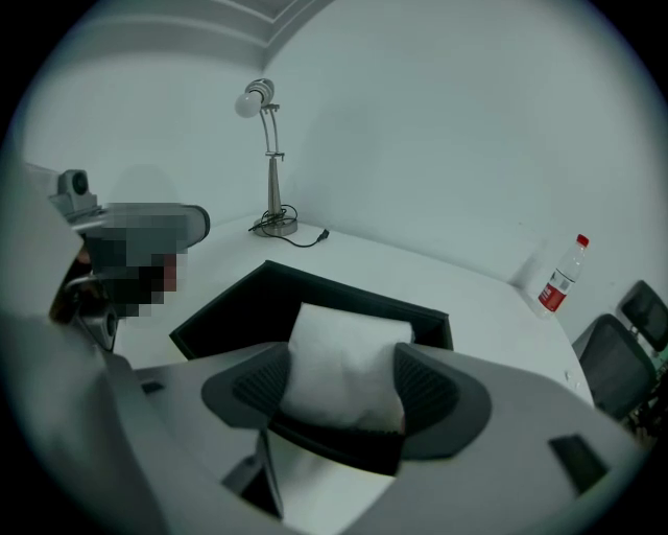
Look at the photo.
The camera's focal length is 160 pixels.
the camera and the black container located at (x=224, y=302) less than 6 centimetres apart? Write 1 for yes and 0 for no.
0
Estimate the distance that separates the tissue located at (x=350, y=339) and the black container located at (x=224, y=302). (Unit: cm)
11.8
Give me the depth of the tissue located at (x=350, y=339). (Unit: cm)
9.2
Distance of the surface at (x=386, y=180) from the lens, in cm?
40.7
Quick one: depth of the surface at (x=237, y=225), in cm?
56.2
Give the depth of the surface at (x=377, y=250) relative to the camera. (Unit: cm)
43.8
